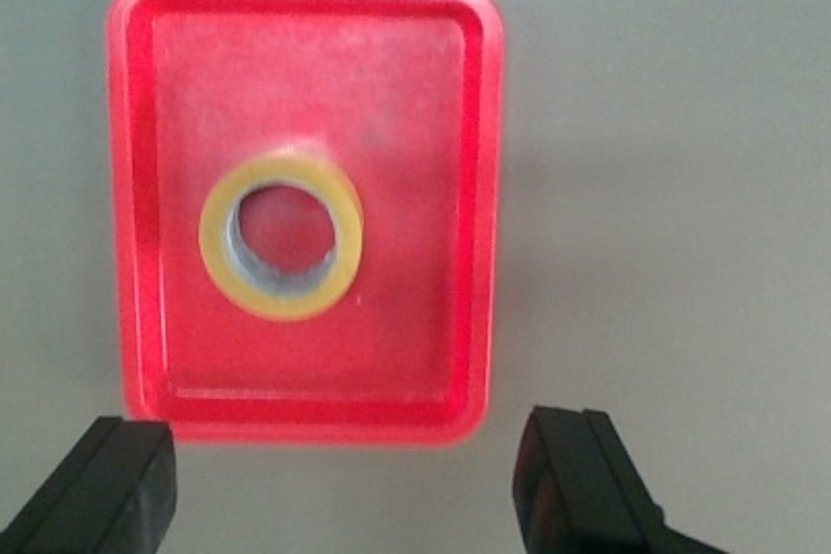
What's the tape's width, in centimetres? Something like 11.0 cm.
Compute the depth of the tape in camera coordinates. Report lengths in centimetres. 54.3 cm or so.
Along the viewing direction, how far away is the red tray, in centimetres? Maybe 56.8 cm.
